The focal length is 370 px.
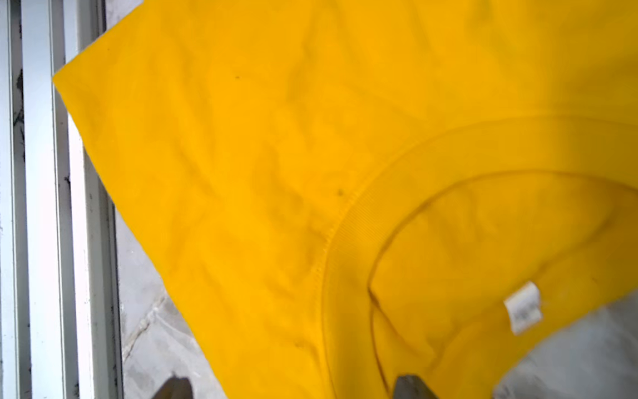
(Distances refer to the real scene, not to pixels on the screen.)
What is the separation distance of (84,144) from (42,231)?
5.8cm

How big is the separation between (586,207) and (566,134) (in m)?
0.03

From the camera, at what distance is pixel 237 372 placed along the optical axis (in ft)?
0.54

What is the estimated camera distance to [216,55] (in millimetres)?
174

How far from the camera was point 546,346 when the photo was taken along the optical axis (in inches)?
6.52

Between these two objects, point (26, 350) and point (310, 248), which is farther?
point (26, 350)

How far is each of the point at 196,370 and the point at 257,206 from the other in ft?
0.28

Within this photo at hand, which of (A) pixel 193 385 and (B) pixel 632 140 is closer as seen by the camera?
(B) pixel 632 140

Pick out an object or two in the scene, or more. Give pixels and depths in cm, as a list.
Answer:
- t-shirt (347, 80): 16.7 cm

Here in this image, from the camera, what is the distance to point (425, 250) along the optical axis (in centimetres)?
16.0

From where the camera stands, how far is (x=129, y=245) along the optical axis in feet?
0.64

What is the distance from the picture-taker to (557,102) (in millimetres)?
151

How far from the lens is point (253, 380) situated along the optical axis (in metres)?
0.16

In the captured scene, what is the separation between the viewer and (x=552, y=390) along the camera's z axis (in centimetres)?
16.4

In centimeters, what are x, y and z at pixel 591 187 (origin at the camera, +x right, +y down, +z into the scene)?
(10.5, -0.5, 15.3)

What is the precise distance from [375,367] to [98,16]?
0.750 ft

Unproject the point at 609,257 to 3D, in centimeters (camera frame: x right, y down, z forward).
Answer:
(11.3, 2.1, 15.6)
